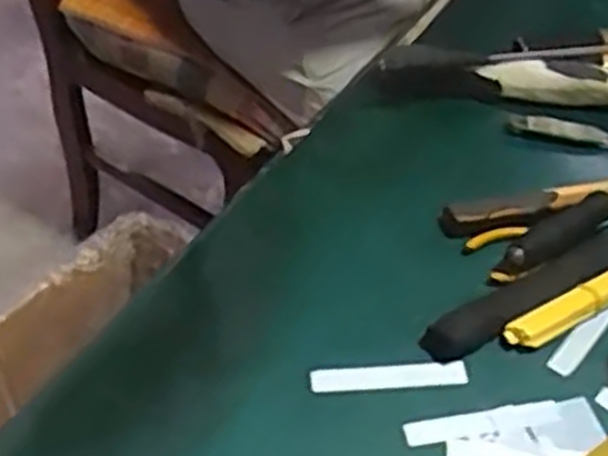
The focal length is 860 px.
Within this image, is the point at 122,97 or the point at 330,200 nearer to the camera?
the point at 330,200

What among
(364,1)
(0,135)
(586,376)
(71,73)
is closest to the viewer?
(586,376)

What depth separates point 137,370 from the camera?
548 mm

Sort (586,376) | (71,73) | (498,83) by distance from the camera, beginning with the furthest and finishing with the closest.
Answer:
(71,73) → (498,83) → (586,376)

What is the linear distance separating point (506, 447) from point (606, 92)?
34.9 cm

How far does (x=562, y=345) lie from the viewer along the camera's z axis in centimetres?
55.0

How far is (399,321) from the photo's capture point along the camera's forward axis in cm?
55.9

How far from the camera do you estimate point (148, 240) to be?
1.053 metres

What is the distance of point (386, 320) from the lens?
22.06 inches

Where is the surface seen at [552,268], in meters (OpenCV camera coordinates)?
(0.170, 0.028, 0.582)

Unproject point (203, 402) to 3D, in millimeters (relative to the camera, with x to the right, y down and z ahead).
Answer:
(-61, 107, 535)

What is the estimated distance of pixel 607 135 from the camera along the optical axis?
0.701 meters

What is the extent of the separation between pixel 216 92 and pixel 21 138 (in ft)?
2.752

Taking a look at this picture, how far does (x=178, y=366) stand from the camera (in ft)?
1.801

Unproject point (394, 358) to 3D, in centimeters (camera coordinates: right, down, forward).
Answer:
(5.7, 8.3, 54.5)

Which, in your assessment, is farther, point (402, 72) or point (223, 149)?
point (223, 149)

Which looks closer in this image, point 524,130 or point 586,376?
point 586,376

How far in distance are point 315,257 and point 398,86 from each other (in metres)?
0.201

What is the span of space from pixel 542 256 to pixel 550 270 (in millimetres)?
11

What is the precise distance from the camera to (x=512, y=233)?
615 mm

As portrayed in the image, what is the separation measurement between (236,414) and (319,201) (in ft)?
0.618

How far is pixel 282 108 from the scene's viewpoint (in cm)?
112.0

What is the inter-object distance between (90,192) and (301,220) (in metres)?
0.977
